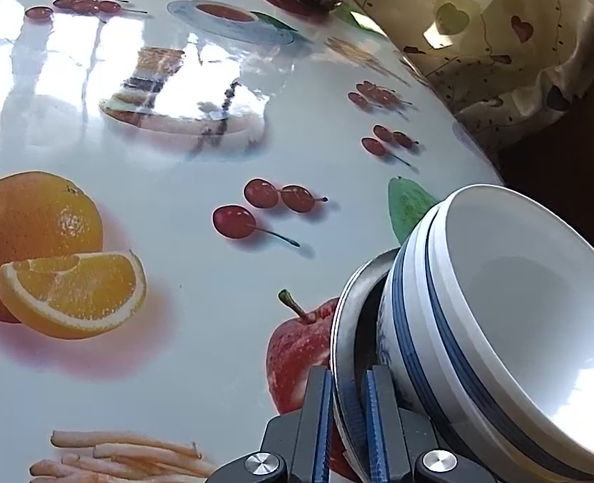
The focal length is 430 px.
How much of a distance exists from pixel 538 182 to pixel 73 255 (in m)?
1.045

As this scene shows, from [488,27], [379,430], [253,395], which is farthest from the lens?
[488,27]

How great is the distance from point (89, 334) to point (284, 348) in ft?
0.241

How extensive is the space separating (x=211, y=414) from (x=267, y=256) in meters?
0.075

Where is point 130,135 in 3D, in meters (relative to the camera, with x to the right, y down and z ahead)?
(-0.079, -0.050, 0.186)

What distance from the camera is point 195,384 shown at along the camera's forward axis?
136 millimetres

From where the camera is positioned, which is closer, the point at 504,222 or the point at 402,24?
the point at 504,222

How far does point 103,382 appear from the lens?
0.395 feet

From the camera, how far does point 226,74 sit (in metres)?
0.253

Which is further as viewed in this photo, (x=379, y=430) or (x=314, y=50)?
(x=314, y=50)

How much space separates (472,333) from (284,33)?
0.319m

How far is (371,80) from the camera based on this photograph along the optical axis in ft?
1.176

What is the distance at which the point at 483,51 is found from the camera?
57.4cm

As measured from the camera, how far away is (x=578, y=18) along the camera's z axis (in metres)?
0.461

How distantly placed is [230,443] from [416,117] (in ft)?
1.036

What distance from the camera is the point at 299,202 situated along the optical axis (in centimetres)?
21.5

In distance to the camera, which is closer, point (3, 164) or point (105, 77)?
point (3, 164)

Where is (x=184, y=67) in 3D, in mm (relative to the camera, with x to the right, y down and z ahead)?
(-70, -105, 238)

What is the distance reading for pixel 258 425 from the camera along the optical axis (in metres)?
0.137

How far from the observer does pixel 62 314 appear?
12.6 centimetres

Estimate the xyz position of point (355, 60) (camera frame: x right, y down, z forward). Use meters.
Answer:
(0.051, -0.170, 0.373)

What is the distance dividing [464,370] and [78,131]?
180mm

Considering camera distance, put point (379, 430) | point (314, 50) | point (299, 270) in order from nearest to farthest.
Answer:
point (379, 430) < point (299, 270) < point (314, 50)
